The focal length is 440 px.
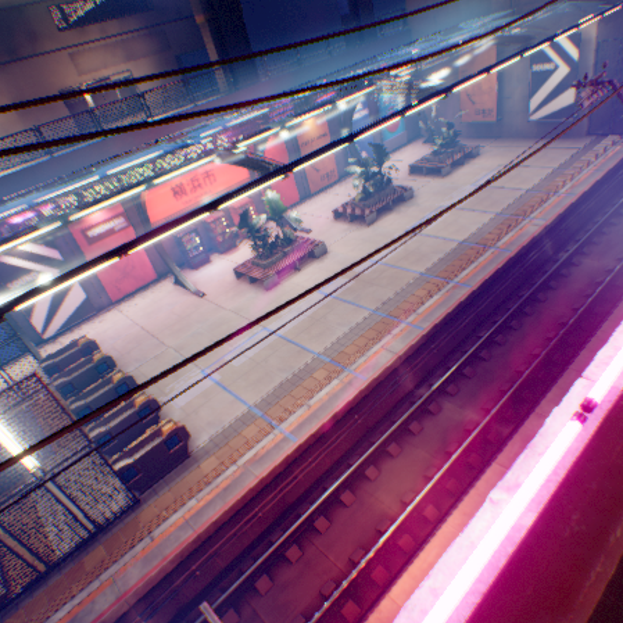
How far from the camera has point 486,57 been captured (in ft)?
91.8

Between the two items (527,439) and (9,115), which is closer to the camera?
(527,439)

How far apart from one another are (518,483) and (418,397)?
1120 centimetres

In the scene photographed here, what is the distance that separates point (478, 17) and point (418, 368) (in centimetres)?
2460

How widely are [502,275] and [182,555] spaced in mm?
15114

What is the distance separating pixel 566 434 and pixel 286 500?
10666 millimetres

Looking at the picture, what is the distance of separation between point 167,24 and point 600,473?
48513 mm

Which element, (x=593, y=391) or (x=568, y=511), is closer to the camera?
(x=568, y=511)

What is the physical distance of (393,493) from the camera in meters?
11.8

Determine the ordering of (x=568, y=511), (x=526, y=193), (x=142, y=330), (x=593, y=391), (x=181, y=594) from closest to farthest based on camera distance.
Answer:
(x=568, y=511) < (x=593, y=391) < (x=181, y=594) < (x=142, y=330) < (x=526, y=193)

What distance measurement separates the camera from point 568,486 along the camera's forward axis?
2.44 metres

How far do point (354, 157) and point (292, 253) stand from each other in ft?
36.6

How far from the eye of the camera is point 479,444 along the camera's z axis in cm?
1237

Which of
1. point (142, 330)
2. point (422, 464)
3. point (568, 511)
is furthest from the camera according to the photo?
point (142, 330)

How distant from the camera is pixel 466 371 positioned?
48.3ft

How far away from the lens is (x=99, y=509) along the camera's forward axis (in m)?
12.3

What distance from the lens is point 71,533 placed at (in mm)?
10998

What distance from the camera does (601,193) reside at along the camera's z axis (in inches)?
877

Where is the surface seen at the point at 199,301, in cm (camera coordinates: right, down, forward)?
(-532, -40, 2138)

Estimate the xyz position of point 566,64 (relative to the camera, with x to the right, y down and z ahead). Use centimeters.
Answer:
(1414, -1357, 2497)

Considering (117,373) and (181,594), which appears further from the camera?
(117,373)

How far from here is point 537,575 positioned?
6.91ft

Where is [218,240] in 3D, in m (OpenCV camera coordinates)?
(-5.10, -3.83, 24.96)
